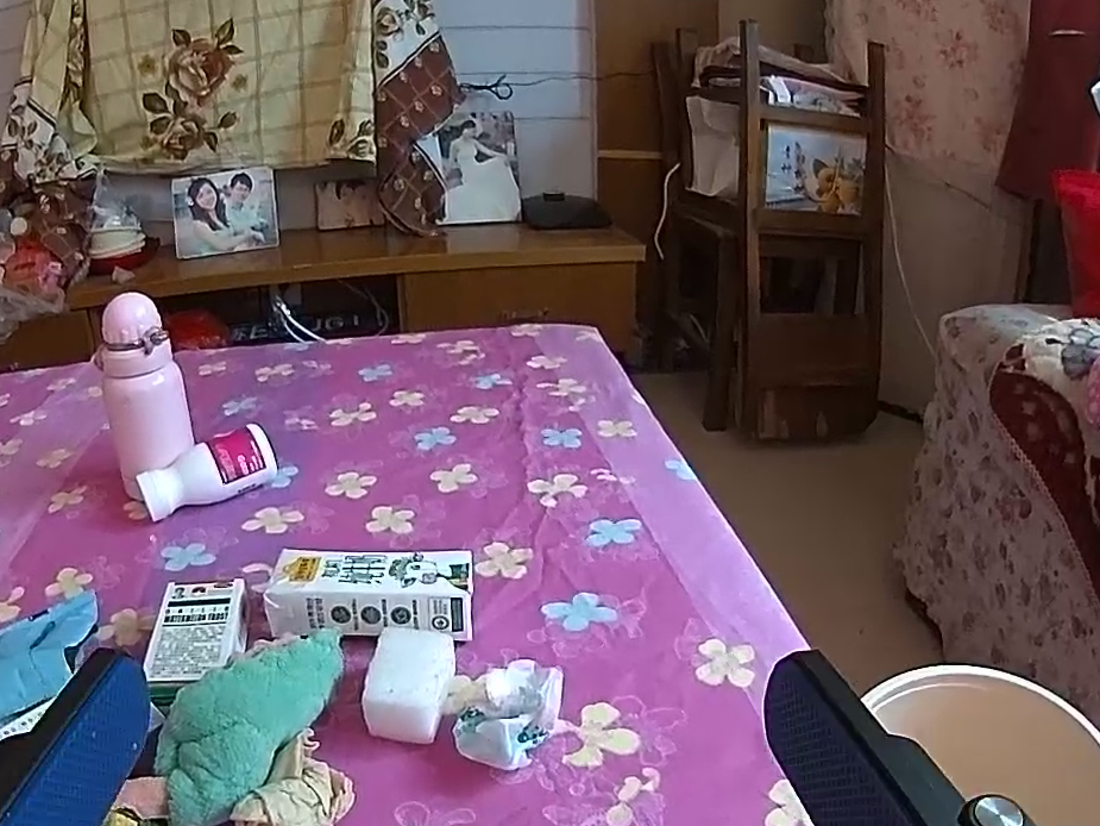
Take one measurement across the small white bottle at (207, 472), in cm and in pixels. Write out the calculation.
Physical size ≈ 11.2 cm
Edges: (140, 500), (272, 447)
Apparent size = √((272 − 140)² + (500 − 447)²) = 142 px
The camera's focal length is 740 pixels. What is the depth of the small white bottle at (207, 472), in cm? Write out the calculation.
Depth = focal length × physical size ÷ apparent size = 740 × 11.2 ÷ 142 = 58.4 cm
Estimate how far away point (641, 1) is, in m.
1.572
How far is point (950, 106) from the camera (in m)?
1.256
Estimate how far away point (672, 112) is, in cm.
164.8
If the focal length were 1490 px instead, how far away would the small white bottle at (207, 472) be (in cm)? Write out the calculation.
Depth = focal length × physical size ÷ apparent size = 1490 × 11.2 ÷ 142 = 117.5 cm
